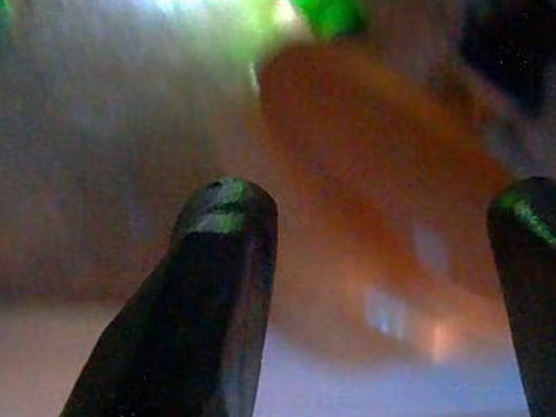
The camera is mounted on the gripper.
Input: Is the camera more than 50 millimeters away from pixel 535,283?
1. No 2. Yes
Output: 2
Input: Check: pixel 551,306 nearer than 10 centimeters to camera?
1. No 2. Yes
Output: 2
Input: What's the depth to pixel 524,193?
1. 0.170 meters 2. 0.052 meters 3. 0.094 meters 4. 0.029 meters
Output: 3
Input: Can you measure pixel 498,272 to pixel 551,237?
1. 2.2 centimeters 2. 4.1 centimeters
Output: 1
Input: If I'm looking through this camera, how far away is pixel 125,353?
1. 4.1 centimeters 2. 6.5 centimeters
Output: 2
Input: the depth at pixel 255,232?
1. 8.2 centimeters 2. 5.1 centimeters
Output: 1
